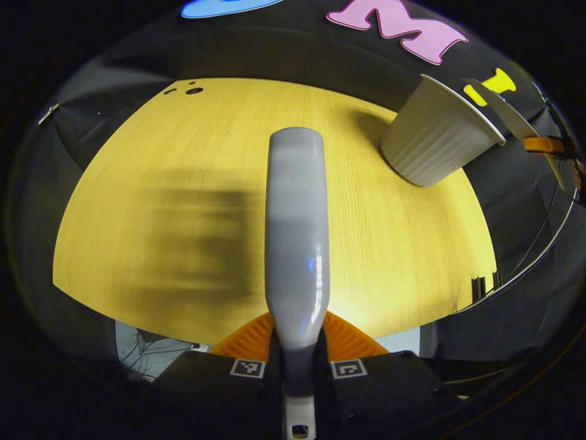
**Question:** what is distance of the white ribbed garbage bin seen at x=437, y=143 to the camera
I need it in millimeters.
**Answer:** Somewhere near 263 millimeters.

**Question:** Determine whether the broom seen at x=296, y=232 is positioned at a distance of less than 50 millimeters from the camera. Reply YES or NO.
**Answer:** NO

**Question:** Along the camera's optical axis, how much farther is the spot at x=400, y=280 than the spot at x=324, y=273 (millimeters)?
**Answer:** Looks like 170 millimeters.

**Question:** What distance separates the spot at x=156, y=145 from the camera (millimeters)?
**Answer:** Its depth is about 293 millimeters.

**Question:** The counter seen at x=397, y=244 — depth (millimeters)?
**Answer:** It's roughly 296 millimeters from the lens.

